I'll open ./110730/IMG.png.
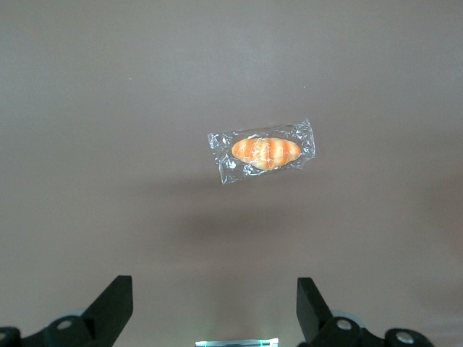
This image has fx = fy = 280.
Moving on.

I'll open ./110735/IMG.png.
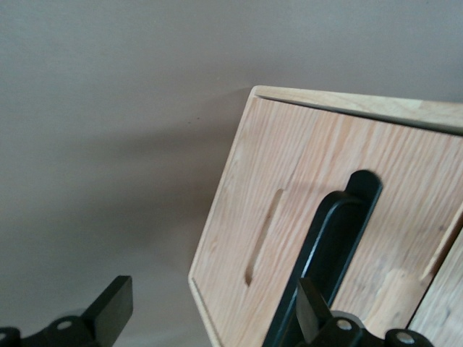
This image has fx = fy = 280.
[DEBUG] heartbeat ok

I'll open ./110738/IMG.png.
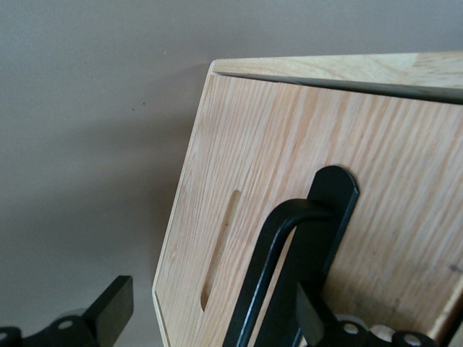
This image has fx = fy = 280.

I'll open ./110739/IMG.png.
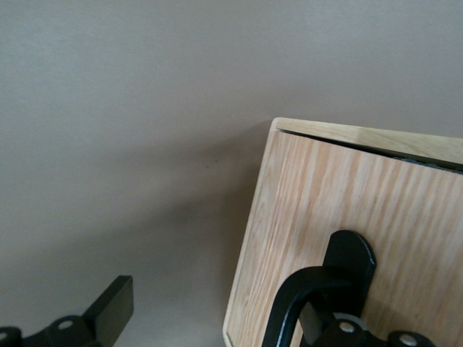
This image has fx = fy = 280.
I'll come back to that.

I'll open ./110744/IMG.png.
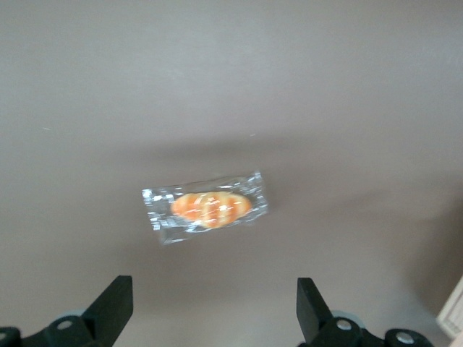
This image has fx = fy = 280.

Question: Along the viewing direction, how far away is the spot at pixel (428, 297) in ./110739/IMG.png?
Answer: 14.8 cm

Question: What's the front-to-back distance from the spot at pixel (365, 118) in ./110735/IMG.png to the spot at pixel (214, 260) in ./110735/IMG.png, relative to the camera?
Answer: 18.3 cm

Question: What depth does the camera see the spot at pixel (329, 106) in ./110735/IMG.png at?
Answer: 27.0 cm

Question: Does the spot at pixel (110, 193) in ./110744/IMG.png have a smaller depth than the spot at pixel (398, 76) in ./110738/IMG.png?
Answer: No

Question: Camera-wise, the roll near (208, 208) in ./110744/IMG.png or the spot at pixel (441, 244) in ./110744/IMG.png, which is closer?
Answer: The roll near (208, 208) in ./110744/IMG.png

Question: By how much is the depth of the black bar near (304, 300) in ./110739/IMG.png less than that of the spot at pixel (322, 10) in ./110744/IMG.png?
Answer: 30.3 cm

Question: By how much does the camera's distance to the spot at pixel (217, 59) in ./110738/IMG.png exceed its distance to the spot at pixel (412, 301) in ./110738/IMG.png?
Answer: 23.5 cm

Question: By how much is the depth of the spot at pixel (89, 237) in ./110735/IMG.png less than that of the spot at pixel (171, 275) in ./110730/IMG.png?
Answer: 22.9 cm

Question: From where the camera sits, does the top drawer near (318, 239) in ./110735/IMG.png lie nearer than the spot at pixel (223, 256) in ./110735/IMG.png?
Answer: Yes

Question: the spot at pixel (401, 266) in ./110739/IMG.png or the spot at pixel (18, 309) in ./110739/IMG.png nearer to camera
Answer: The spot at pixel (401, 266) in ./110739/IMG.png

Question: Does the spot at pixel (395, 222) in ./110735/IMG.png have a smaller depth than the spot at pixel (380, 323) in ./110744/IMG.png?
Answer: Yes

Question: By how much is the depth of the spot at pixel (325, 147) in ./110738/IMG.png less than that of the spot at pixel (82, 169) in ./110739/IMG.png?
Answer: 15.5 cm

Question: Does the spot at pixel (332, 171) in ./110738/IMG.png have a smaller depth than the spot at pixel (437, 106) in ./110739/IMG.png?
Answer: Yes

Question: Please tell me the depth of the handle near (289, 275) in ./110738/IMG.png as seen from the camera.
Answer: 15.9 cm

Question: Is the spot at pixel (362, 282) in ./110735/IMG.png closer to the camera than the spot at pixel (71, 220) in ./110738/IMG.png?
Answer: Yes

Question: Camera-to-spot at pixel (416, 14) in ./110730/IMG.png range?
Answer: 51.0 cm

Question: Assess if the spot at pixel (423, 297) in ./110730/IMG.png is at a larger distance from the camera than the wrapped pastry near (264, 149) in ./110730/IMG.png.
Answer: Yes

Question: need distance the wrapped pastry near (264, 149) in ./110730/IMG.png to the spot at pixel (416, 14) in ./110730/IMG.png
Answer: 36.8 cm

